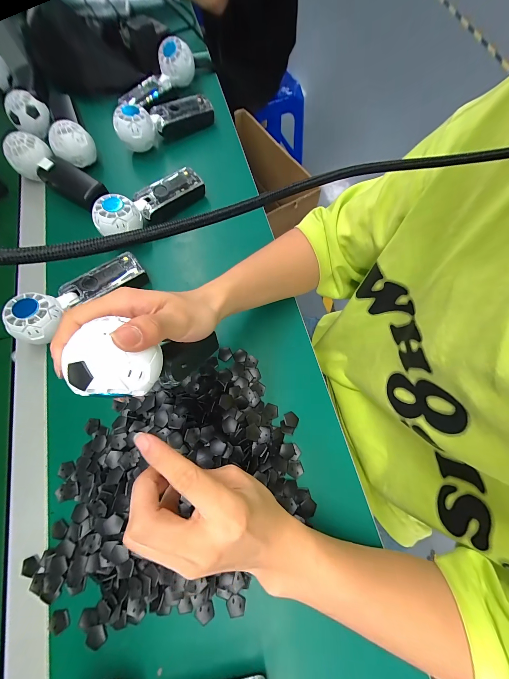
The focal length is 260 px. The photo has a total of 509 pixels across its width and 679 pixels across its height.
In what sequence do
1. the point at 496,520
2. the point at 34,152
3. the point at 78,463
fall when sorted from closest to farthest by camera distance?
the point at 496,520 < the point at 78,463 < the point at 34,152

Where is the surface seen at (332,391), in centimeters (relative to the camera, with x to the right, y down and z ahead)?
(15.0, 10.1, 50.8)

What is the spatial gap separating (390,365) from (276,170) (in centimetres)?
101.7

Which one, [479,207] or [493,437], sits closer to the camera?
[479,207]

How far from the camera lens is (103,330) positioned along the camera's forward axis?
0.175 m

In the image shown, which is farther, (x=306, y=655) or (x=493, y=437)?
(x=306, y=655)

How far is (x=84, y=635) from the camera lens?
258 millimetres

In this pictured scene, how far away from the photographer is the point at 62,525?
28.6 centimetres

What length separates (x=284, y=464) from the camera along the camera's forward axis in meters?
0.305

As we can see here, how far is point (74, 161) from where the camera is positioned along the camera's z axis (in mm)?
434

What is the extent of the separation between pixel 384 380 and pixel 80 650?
44.3 centimetres

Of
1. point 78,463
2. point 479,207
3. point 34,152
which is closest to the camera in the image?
point 479,207

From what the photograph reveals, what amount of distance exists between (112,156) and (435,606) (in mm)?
725

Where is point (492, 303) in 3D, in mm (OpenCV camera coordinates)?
(181, -27, 200)

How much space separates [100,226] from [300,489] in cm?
42.7

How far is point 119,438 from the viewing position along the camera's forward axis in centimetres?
29.6

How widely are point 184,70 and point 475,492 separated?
2.569ft

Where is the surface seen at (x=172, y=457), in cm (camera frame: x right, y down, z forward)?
(-5.4, 7.7, 17.3)

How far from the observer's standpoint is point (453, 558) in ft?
0.834

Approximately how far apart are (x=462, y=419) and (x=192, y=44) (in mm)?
894

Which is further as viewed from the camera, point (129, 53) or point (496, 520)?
point (129, 53)

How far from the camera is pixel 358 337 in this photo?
15.61 inches

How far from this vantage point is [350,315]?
380 mm
